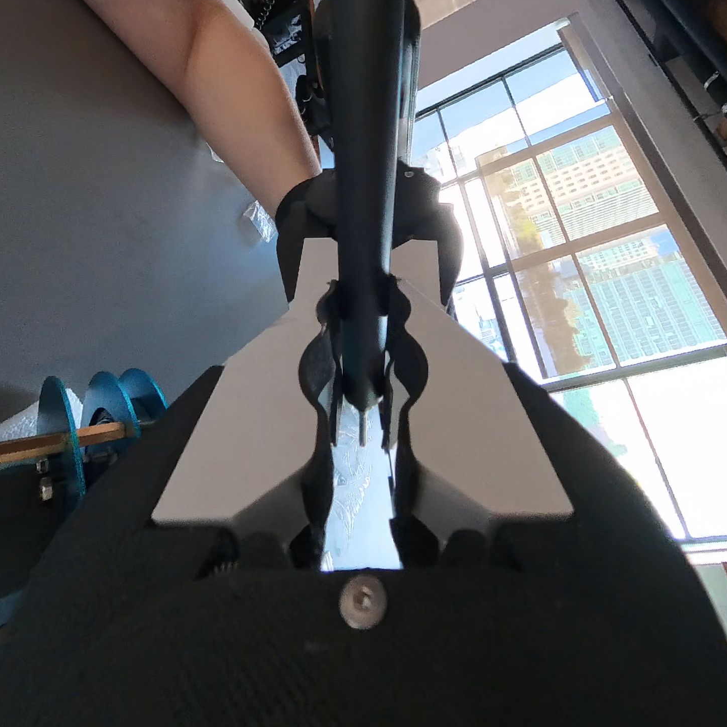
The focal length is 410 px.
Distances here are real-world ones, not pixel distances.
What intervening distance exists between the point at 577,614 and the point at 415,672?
2.1 cm

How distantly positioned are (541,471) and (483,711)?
36 mm

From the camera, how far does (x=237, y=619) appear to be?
5.3cm

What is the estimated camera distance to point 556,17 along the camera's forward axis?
3.815 m

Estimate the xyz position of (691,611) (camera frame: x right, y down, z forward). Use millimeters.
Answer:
(43, 31, 56)

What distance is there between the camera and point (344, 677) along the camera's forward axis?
0.048 metres

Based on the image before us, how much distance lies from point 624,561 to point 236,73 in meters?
0.375

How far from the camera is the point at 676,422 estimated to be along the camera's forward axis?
9.848 ft

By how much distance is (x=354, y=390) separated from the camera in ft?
0.524

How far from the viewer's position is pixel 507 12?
4.101 meters

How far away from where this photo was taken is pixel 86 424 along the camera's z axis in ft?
0.645

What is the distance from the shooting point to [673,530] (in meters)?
2.903

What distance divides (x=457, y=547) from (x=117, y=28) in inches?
16.48

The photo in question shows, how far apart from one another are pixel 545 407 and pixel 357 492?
0.424 meters

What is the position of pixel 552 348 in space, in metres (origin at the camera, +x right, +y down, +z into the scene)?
(1.646, -0.158, 3.506)

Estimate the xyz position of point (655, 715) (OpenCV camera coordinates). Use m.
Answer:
(0.030, 0.035, 0.045)

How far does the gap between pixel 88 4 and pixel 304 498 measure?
0.405m

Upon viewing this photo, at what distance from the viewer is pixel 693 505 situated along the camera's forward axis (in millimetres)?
2877
